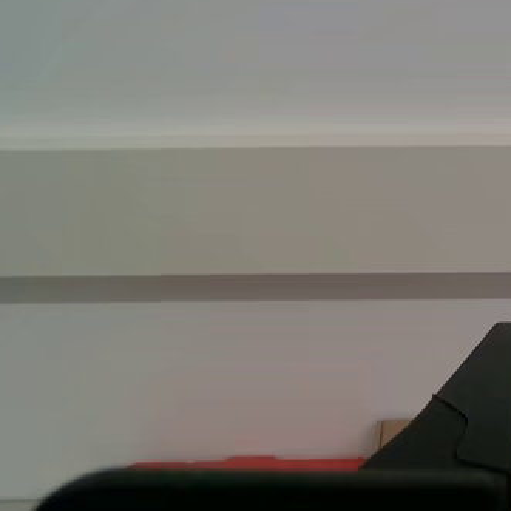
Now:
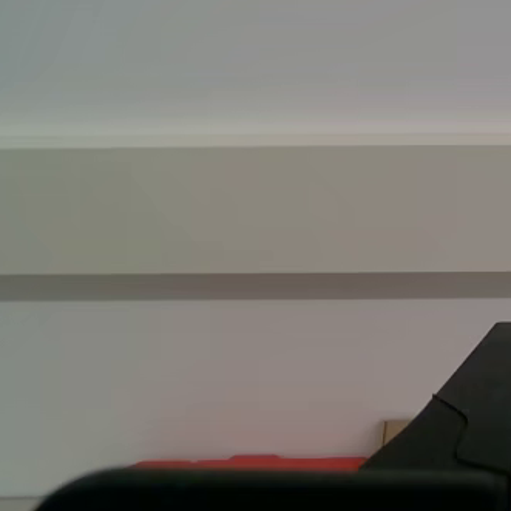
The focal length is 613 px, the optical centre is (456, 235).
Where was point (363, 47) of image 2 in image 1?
out of view
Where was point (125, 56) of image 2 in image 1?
out of view
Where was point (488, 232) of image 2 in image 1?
out of view
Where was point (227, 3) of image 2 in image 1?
out of view
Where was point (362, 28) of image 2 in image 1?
out of view
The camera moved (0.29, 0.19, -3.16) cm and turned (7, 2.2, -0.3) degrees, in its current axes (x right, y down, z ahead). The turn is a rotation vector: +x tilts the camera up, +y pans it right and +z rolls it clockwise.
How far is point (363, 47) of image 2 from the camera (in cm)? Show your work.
In image 1: out of view, so can't triangulate
Depth by eye ~ 38.9 cm
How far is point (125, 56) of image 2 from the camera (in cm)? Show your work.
In image 1: out of view, so can't triangulate
Depth by eye ~ 37.3 cm
